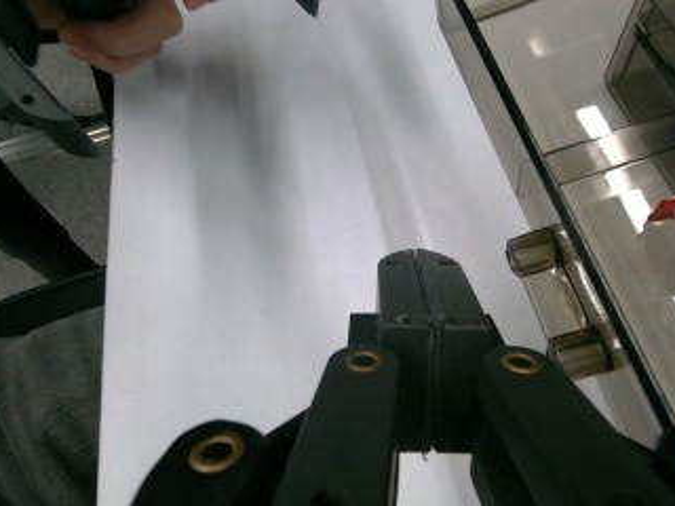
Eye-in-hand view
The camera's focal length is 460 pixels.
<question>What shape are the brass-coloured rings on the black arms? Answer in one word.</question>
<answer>Round</answer>
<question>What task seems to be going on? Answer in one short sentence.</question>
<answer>A black gripper is held closed over a white table beside a clear container, perhaps about to work with it.</answer>
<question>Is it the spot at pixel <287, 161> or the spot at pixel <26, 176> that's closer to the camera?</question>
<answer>The spot at pixel <287, 161></answer>
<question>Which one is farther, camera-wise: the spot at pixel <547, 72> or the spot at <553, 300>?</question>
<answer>The spot at pixel <547, 72></answer>
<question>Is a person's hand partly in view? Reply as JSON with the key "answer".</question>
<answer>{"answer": "yes"}</answer>
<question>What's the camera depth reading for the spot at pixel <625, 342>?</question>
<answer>82 mm</answer>
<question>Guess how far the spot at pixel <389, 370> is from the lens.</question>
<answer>67 mm</answer>
